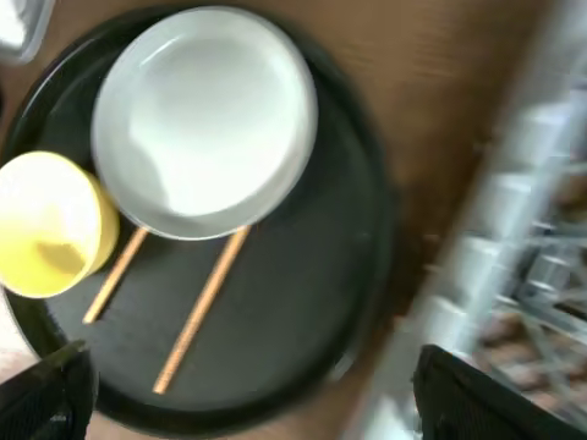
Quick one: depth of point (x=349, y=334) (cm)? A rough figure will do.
31 centimeters

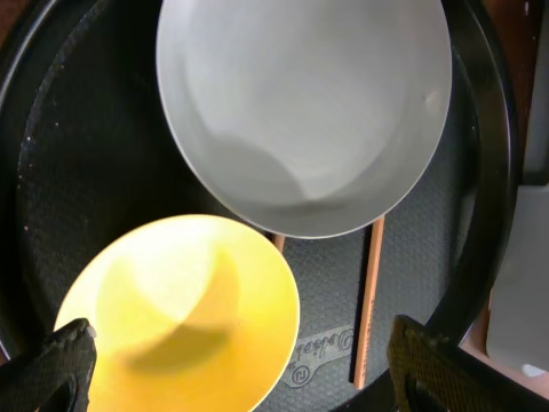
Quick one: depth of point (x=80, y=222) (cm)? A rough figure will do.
19 centimeters

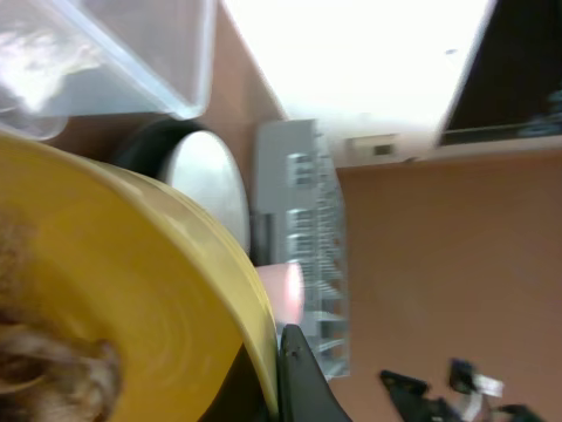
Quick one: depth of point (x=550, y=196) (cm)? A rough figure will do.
108 centimeters

